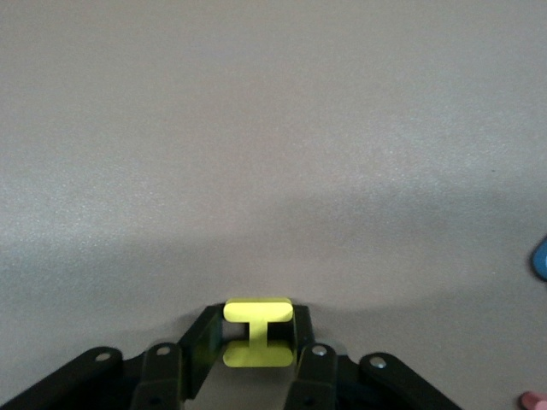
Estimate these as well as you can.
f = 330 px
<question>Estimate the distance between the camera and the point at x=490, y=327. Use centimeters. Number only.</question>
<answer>16.0</answer>
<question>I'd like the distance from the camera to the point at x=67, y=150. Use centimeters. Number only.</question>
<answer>15.4</answer>
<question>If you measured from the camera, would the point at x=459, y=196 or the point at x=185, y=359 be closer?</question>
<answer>point at x=185, y=359</answer>
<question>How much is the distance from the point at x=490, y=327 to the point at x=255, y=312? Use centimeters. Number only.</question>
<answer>11.5</answer>
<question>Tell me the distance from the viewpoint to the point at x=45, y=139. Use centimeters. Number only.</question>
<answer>15.3</answer>
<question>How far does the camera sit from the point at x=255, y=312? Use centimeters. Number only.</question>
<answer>14.8</answer>
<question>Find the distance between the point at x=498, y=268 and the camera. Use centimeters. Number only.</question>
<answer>16.0</answer>
